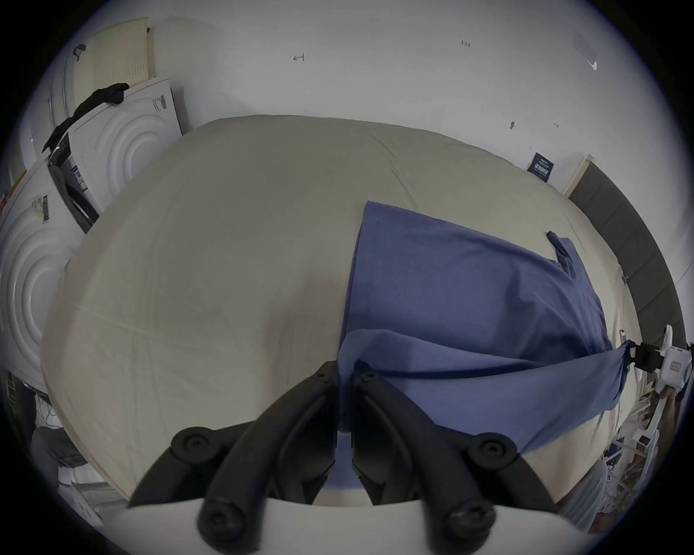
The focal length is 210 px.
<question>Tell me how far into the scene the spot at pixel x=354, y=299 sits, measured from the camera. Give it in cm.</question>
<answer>20.8 cm</answer>
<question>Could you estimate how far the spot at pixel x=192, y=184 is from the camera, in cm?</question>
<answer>31.8 cm</answer>
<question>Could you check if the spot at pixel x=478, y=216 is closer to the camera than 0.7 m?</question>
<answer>yes</answer>
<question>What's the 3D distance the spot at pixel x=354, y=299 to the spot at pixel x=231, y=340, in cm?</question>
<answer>13.1 cm</answer>
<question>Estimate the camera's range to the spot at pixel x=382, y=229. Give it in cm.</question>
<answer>26.3 cm</answer>
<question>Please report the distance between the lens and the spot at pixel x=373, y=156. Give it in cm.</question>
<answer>40.8 cm</answer>
